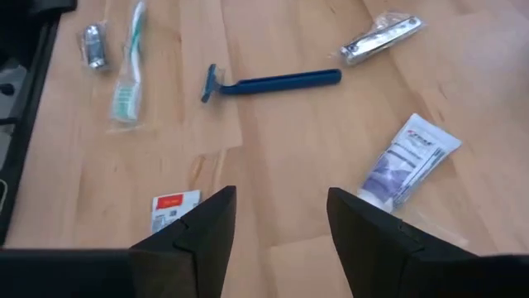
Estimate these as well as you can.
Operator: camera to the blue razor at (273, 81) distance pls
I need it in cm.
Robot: 22
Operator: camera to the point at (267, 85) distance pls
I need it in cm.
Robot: 22
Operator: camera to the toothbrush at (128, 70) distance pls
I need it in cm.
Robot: 26
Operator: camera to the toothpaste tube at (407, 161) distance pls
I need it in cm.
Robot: 17
